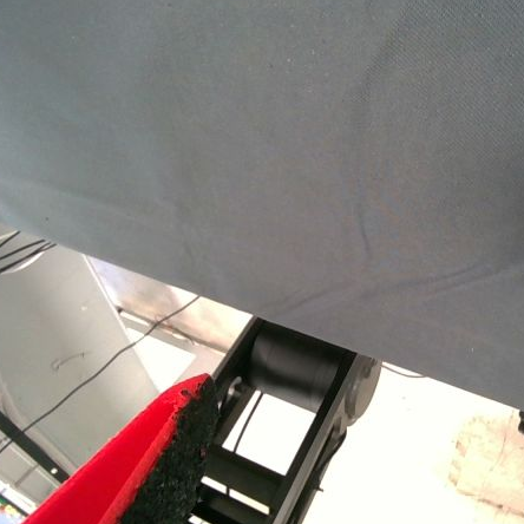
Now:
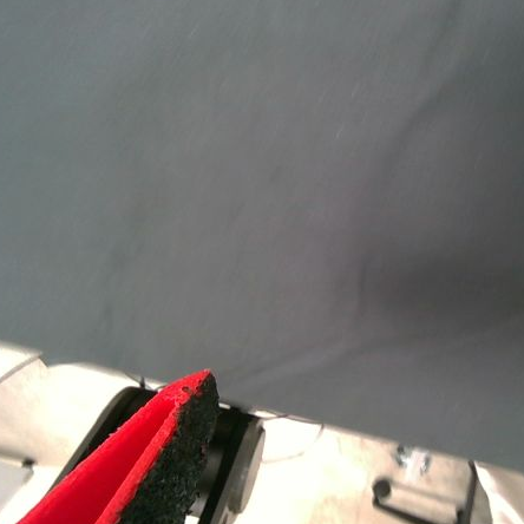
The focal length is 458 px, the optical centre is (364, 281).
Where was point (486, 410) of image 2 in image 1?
[503, 355]
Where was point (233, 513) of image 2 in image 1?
[348, 417]
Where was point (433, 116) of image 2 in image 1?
[387, 66]
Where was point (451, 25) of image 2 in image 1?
out of view
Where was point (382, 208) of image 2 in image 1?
[364, 160]
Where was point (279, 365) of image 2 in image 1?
[314, 299]
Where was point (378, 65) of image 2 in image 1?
[327, 23]
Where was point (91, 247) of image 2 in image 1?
[164, 201]
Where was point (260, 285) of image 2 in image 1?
[283, 231]
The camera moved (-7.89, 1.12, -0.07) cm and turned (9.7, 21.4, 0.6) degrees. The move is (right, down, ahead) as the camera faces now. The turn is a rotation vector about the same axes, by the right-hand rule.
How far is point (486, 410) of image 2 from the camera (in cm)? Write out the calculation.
Match in image 1: (503, 355)
Lens distortion: small
Corrected for the turn = (503, 355) rotated by (-9.7, -21.4, -0.6) degrees = (331, 433)
Disparity in x = 331 - 486 = -155 px
Pixels from centre = 331 - 364 = -33 px
Depth = (focal length · move right - pixels from centre · move ahead) / disparity = (458 · (-7.89) - (-33) · (-0.07)) / (-155) = (-3613.62 - 2.31) / (-155) = -3615.93 / (-155) = 23.3 cm
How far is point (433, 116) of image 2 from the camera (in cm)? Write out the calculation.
Match in image 1: (387, 66)
Lens distortion: small
Corrected for the turn = (387, 66) rotated by (-9.7, -21.4, -0.6) degrees = (212, 147)
Disparity in x = 212 - 433 = -221 px
Pixels from centre = 212 - 364 = -152 px
Depth = (focal length · move right - pixels from centre · move ahead) / disparity = (458 · (-7.89) - (-152) · (-0.07)) / (-221) = (-3613.62 - 10.64) / (-221) = -3624.26 / (-221) = 16.4 cm
